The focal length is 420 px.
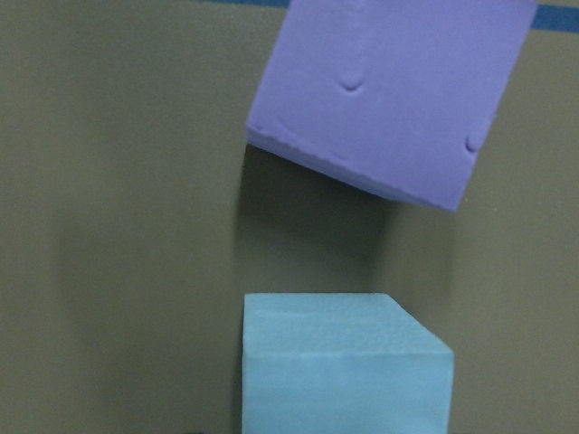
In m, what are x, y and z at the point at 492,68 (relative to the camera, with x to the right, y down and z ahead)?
(0.054, -0.039, 0.110)

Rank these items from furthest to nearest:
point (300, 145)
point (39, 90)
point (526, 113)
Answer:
point (526, 113), point (39, 90), point (300, 145)

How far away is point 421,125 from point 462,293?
10.0 cm

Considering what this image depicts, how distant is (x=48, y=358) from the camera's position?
0.543 ft

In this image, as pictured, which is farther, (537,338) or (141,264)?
(537,338)

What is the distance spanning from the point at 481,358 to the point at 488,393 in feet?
0.057

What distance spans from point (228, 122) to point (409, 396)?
0.114 meters

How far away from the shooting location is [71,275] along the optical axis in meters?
0.163

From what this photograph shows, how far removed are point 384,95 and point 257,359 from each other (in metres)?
0.078

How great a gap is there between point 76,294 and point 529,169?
194mm

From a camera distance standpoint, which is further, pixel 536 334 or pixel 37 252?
pixel 536 334

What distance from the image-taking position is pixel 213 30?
15.8 cm

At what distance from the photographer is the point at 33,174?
6.20 inches

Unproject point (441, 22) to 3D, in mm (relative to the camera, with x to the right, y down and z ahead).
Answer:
(39, -50, 108)

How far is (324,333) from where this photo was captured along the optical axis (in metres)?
0.130

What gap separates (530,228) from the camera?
181 mm

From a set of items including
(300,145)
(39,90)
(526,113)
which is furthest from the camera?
(526,113)

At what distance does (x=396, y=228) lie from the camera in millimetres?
175

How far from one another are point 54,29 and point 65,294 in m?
0.100

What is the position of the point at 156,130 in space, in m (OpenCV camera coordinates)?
(-0.051, -0.033, 0.160)

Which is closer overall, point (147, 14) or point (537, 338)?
point (147, 14)

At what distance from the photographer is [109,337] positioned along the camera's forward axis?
0.548 ft

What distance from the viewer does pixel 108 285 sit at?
0.541ft
